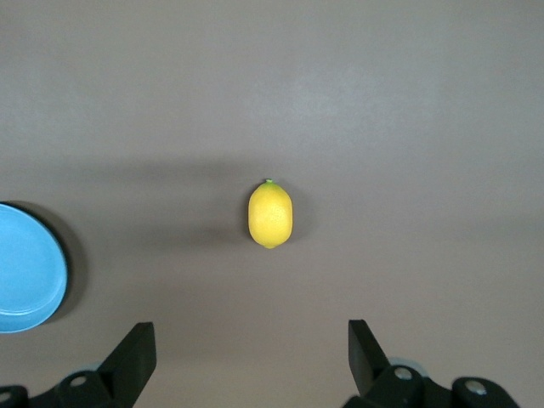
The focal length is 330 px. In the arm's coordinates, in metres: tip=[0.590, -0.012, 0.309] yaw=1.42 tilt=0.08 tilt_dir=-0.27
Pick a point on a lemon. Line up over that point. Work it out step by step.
Lemon: pixel (270, 206)
Where the gripper would land: (265, 212)
Offset right in the picture ≈ 0.007 m
Offset up in the picture ≈ 0.008 m
Picture right, in the arm's axes = (cos(yaw), sin(yaw)) = (cos(1.42), sin(1.42)) = (0.150, 0.989)
Picture up, in the arm's axes = (-sin(yaw), cos(yaw)) = (-0.989, 0.150)
Move = offset right × picture right + offset up × picture up = 0.007 × (0.150, 0.989) + 0.008 × (-0.989, 0.150) = (-0.007, 0.008) m
Target = tip + move = (0.590, -0.012) + (-0.007, 0.008) = (0.583, -0.004) m
Distance to move = √((-0.007)² + 0.008²) = 0.011 m
Lined up to begin with (within 0.02 m)? 0.011 < 0.02, so yes
